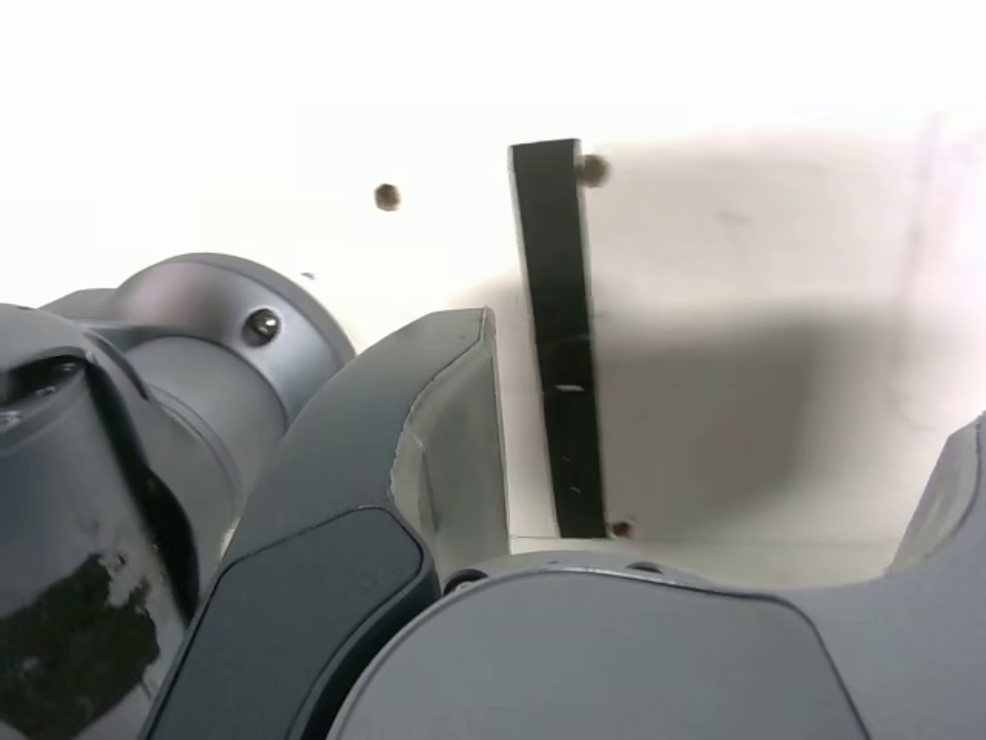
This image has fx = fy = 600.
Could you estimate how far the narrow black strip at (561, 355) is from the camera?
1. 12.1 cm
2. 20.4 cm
2

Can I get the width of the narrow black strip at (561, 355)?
1.8 cm

